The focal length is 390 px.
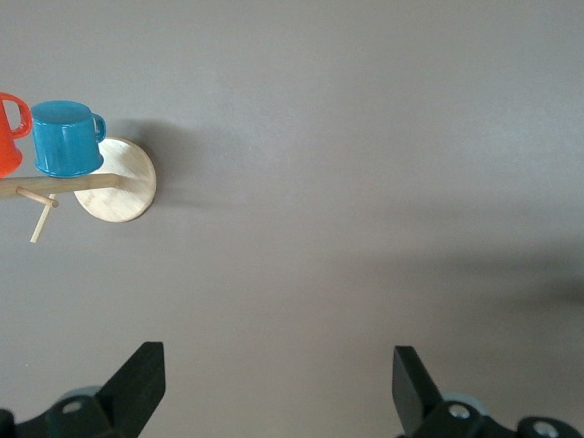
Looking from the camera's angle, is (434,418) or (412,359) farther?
(412,359)

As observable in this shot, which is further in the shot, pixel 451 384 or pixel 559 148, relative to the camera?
pixel 451 384

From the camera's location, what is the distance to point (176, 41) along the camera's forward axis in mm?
577

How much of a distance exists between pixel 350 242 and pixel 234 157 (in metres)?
0.22

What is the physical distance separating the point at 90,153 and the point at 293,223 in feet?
0.95

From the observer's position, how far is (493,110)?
0.55m

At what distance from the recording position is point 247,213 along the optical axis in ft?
1.98

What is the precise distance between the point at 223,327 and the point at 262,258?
13.4 centimetres

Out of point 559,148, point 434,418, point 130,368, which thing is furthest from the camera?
point 559,148

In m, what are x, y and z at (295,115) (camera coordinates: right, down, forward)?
(0.005, -0.154, 0.577)

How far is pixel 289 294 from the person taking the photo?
0.62 metres

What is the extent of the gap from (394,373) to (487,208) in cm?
49.1

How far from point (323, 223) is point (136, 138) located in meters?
0.32

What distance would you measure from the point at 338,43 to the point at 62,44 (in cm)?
41.3

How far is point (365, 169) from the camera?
1.903ft

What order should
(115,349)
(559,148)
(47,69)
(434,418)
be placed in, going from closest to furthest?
1. (434,418)
2. (559,148)
3. (47,69)
4. (115,349)

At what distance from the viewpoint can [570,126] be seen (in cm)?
54.6

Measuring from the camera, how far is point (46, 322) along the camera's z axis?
2.165 feet

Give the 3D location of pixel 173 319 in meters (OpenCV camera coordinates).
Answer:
(-0.193, 0.165, 0.640)

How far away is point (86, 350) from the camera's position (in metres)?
0.66

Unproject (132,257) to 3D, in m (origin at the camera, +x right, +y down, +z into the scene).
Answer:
(-0.256, 0.062, 0.631)

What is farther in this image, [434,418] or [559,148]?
[559,148]

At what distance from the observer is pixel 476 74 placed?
54.7 cm
